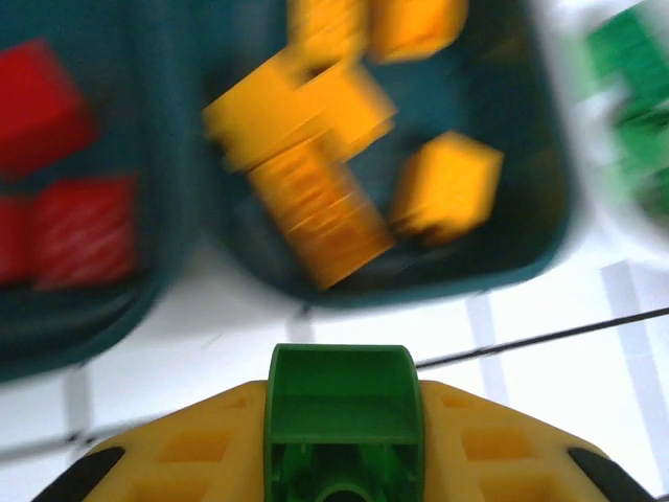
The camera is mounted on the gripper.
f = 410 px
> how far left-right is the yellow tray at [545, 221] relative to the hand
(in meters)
right 0.094 meters
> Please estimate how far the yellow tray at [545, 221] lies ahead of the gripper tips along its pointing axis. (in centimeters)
10.4 centimeters
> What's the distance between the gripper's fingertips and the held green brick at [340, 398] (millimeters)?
3 millimeters
